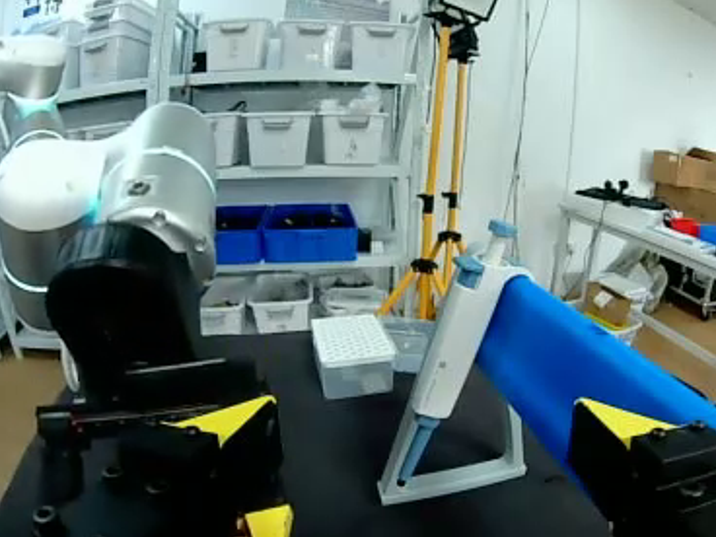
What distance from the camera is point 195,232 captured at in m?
0.251

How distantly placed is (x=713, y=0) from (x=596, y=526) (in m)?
3.860

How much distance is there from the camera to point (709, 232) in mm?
1377

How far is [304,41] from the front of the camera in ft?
5.206

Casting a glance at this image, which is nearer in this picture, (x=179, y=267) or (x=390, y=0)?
(x=179, y=267)

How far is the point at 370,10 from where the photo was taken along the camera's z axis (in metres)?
1.994

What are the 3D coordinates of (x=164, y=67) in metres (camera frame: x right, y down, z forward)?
(-0.884, -0.853, 1.499)

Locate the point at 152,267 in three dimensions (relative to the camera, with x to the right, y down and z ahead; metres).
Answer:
(-0.087, 0.000, 0.157)

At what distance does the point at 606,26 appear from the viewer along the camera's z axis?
218.2 cm

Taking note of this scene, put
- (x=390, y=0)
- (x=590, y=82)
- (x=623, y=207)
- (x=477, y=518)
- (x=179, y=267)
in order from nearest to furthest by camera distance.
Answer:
(x=179, y=267), (x=477, y=518), (x=623, y=207), (x=390, y=0), (x=590, y=82)

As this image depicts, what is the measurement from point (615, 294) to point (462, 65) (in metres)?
1.435

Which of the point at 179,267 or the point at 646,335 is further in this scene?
the point at 646,335

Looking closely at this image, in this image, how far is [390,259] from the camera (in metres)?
1.921

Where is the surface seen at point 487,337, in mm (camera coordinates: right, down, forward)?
(85, 46, 261)

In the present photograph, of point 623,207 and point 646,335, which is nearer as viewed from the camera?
point 623,207

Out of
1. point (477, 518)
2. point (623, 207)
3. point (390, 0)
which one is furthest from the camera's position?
point (390, 0)

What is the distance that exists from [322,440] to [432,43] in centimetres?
176.4

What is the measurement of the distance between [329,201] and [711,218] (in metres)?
2.641

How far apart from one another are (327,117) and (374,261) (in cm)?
68.6

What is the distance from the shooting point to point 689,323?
7.154 ft

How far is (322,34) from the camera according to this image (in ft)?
5.171

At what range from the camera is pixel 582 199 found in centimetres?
207.4

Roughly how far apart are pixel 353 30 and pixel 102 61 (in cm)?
118.5
